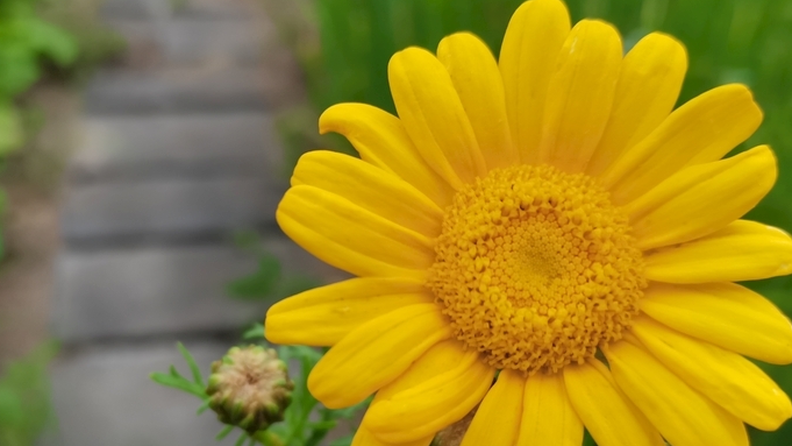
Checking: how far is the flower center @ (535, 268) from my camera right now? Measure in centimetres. ~11.7 cm.
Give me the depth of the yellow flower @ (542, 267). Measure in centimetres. ~11.6 cm.
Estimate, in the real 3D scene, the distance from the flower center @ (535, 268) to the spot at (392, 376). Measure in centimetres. ~2.2 cm.
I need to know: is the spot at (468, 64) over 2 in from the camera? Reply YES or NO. YES.
